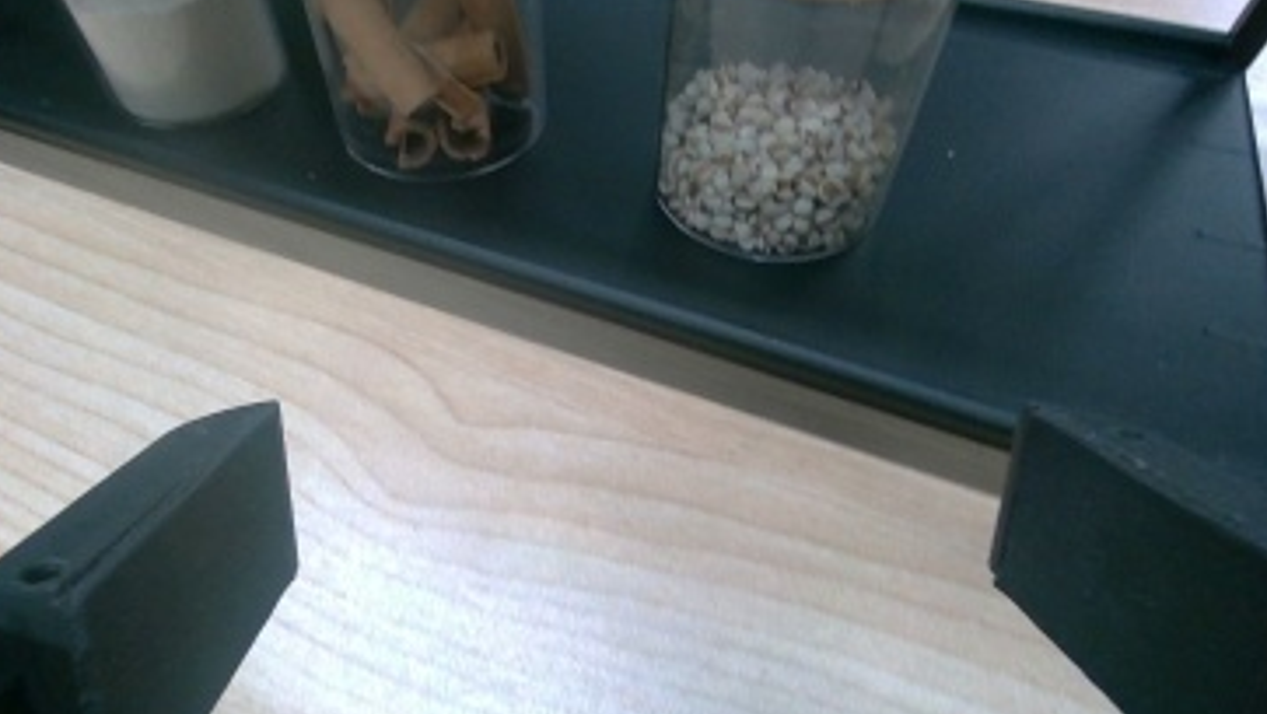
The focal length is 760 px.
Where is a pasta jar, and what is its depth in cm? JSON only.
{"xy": [806, 36], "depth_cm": 15.8}
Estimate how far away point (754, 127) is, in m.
0.177
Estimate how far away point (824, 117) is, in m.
0.171
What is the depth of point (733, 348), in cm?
18.0
